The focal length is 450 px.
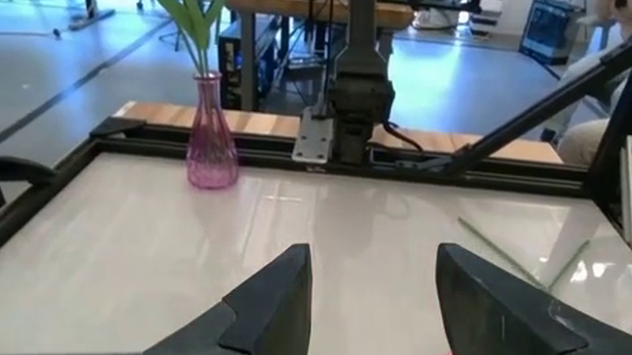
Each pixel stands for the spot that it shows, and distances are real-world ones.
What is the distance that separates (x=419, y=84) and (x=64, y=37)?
306.6cm

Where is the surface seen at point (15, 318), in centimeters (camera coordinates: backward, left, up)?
(-39.7, 26.4, -12.4)

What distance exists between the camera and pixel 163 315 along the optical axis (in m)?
0.41

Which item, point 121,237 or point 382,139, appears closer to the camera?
point 121,237

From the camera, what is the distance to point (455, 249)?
9.9 cm

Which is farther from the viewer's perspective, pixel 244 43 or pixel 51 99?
pixel 51 99

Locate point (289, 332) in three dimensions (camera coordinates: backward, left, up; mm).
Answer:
(-78, 5, -27)

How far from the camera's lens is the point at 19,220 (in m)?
0.50

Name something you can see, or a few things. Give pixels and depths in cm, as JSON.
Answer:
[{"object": "pink vase", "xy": [212, 150], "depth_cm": 57.3}]

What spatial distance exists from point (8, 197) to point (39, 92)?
283.6cm

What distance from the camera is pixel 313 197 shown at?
1.940 feet

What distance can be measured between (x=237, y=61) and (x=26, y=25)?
112.26 inches

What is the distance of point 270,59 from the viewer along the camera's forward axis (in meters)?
2.74

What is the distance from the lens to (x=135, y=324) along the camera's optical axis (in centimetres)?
40.1

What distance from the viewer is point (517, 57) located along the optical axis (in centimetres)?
453.6

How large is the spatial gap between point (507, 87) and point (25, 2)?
4.87m

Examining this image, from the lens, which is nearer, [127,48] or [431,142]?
[431,142]

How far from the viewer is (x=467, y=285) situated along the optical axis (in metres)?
0.09
